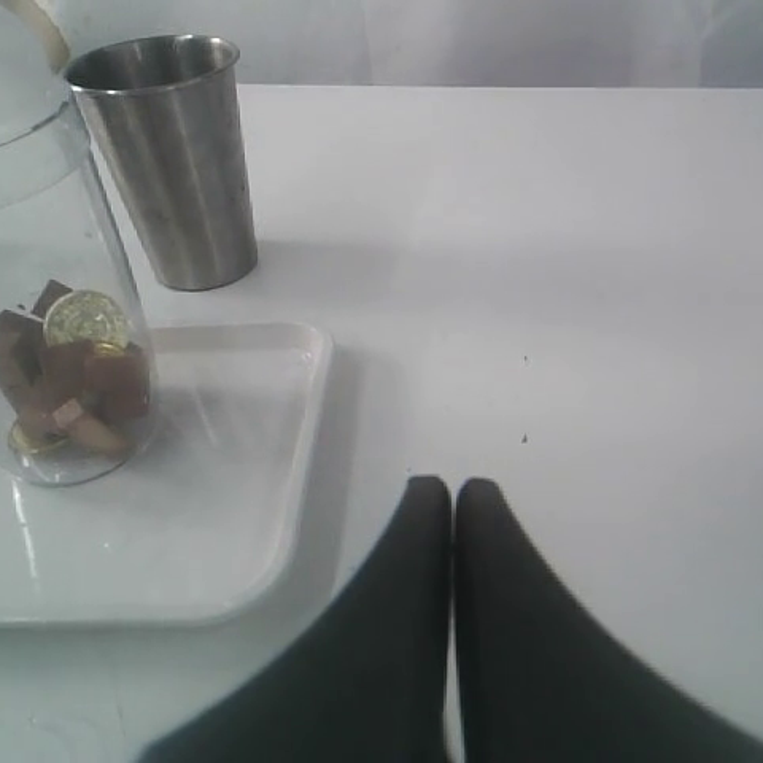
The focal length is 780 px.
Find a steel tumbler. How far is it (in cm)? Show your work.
Position in the image: (174, 158)
Edge pixels: (149, 36), (172, 288)
Size in pixels = sqrt((172 - 149)**2 + (288 - 36)**2) = 253 px
True size ~ 14.3 cm
Depth = focal length * true size / size in pixels = 780 * 14.3 / 253 = 44.1 cm
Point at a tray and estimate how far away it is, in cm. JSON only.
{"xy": [237, 523], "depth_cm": 32.4}
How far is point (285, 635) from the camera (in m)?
0.282
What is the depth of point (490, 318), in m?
0.432
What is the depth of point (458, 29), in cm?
74.2
